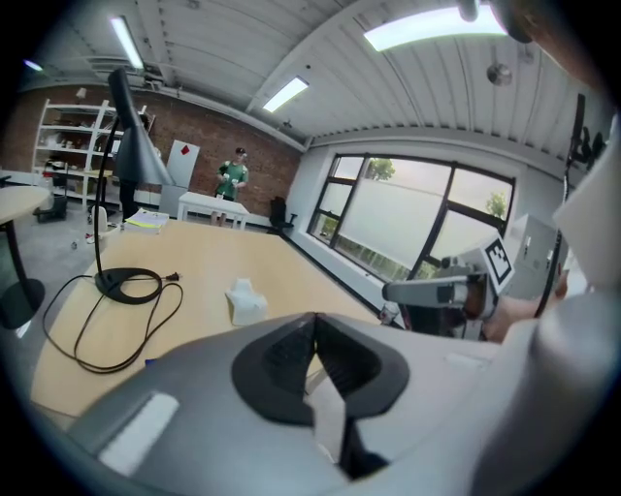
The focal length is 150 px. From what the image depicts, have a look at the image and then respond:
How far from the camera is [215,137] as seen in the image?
2228 mm

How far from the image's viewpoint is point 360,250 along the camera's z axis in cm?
246.2

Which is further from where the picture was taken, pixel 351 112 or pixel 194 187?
pixel 194 187

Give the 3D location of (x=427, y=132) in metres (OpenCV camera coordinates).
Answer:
(1.495, -1.430, 1.318)

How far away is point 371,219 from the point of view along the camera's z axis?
2.35 meters

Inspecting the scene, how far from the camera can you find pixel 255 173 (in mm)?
3054

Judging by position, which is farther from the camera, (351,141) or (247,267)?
(351,141)

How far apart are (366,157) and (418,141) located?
1.04m

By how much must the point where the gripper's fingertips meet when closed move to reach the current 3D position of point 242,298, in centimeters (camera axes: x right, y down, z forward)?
(-16.3, 7.3, 18.8)

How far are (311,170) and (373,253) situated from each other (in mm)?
2303

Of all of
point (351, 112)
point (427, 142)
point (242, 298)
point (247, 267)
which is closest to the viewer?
point (242, 298)

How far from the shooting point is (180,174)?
5.940 ft

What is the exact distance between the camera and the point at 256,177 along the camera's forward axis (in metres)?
3.11

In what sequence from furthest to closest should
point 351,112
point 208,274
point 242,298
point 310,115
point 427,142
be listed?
point 310,115
point 351,112
point 427,142
point 208,274
point 242,298

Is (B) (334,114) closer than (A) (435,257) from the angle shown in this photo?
No

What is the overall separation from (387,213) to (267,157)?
9.359 feet

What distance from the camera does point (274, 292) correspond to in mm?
480

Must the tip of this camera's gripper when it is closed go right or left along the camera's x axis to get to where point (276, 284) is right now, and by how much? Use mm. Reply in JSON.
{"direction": "left", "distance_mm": 141}

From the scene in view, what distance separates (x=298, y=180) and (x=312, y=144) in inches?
37.44

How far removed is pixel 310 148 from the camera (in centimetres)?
330.9

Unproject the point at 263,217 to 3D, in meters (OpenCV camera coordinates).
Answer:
(-1.184, -0.621, 3.484)

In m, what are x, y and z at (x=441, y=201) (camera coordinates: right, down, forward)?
(1.682, -0.526, 1.486)

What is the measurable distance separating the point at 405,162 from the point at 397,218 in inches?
37.38

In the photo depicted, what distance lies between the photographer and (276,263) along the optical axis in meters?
0.69

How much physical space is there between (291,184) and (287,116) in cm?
165.6

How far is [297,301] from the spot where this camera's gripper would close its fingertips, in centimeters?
40.1

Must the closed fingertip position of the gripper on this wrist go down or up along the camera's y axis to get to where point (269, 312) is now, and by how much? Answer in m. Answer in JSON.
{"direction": "down", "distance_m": 0.145}
